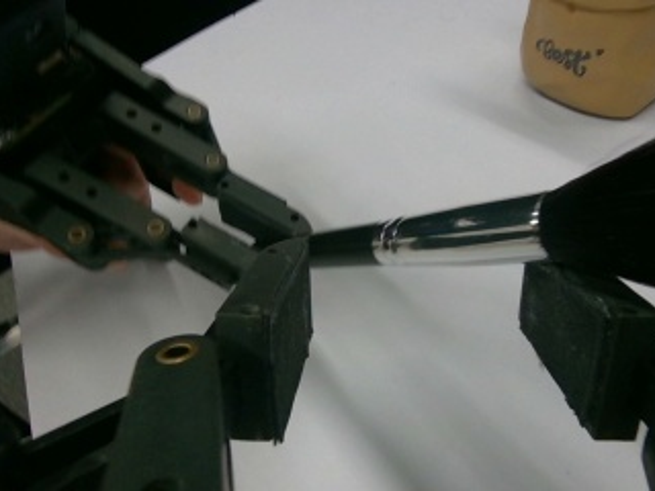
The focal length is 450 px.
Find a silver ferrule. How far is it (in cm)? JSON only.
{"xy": [482, 234], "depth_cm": 8.0}
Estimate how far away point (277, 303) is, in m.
0.074
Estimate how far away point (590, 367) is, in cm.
7.0
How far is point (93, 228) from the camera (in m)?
0.143
